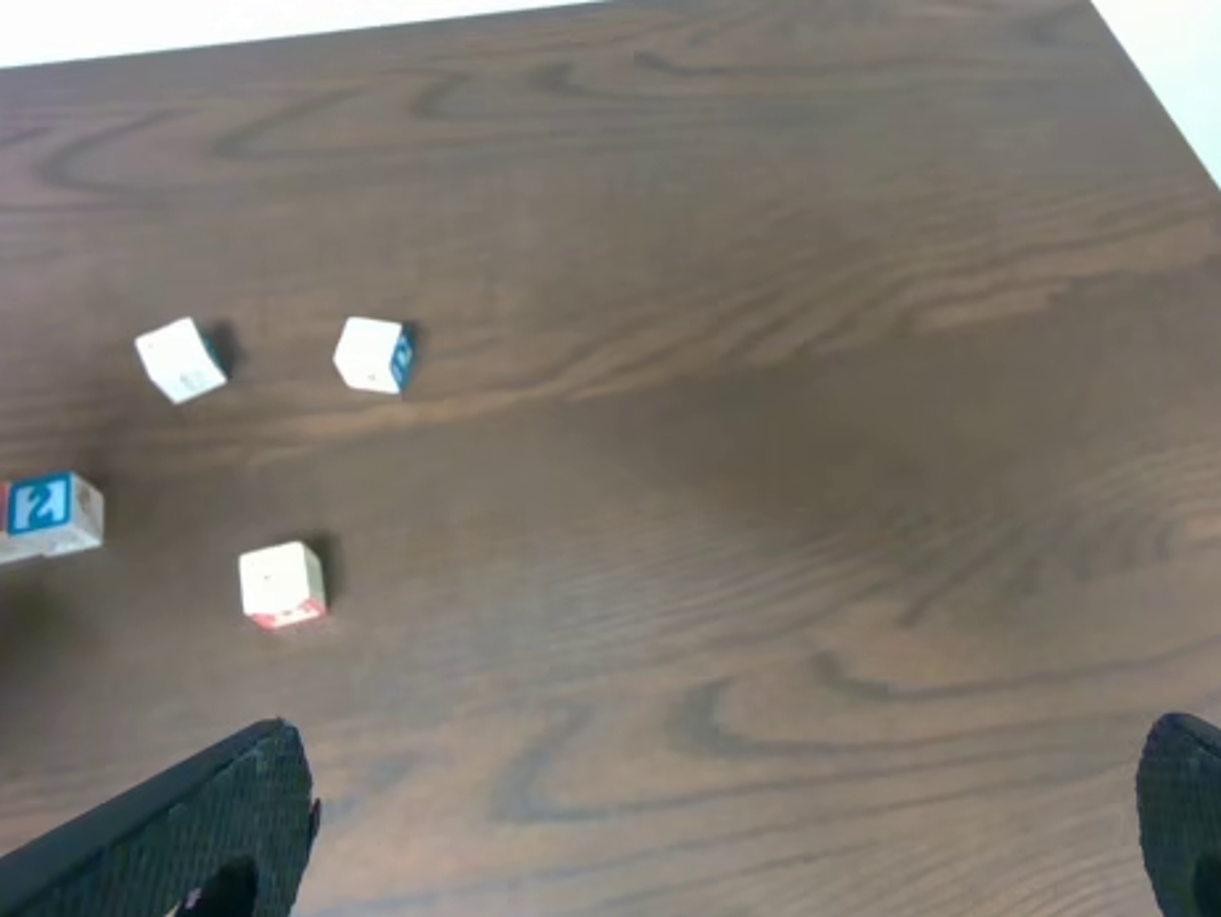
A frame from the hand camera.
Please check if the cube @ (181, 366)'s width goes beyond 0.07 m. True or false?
False.
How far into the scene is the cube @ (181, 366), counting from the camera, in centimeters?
46.6
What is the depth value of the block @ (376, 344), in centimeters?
48.1
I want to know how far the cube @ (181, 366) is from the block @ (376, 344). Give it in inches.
4.1
